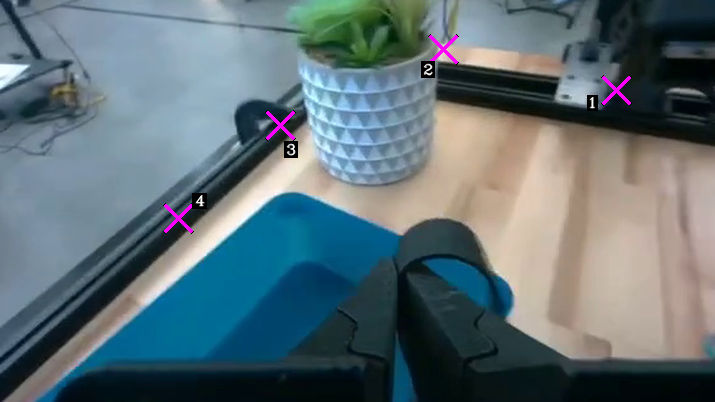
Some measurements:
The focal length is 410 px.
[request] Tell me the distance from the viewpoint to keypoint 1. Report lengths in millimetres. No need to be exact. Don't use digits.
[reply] Four hundred forty-seven millimetres
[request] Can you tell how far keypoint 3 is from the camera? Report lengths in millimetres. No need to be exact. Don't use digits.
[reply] Four hundred ninety-one millimetres
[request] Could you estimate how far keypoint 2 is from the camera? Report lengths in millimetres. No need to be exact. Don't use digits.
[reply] Six hundred forty-three millimetres
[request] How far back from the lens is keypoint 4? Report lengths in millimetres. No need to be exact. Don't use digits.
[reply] Three hundred eighty-two millimetres
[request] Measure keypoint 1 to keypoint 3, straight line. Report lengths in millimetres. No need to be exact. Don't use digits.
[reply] Three hundred eighty-four millimetres
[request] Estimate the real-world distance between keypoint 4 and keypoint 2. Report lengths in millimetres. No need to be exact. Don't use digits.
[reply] Four hundred seventy-five millimetres
